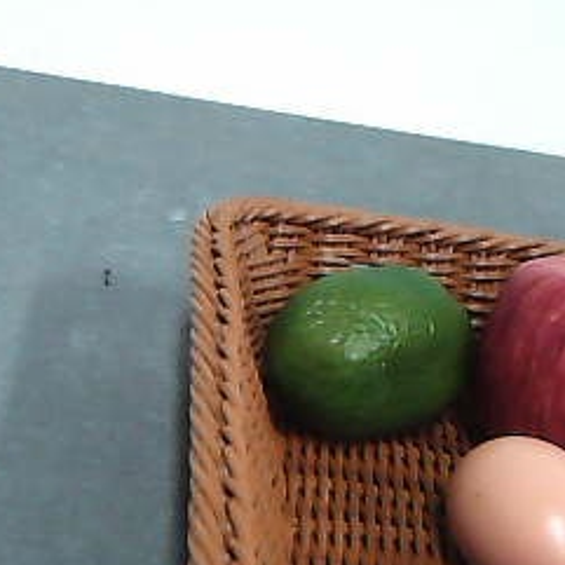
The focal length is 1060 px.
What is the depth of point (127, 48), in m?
0.705
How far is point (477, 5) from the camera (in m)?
0.696
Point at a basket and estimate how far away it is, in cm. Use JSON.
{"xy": [312, 531], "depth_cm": 32.5}
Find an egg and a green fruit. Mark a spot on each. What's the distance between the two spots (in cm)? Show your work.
Egg: at (531, 519), depth ≈ 29.4 cm
Green fruit: at (369, 343), depth ≈ 33.9 cm
Offset across the image ≈ 6.3 cm
Depth offset = 33.9 − 29.4 = 4.5 cm
Total distance = √(offset across the image² + depth offset²) = √(6.3² + 4.5²) = 7.7 cm
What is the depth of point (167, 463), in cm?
36.4
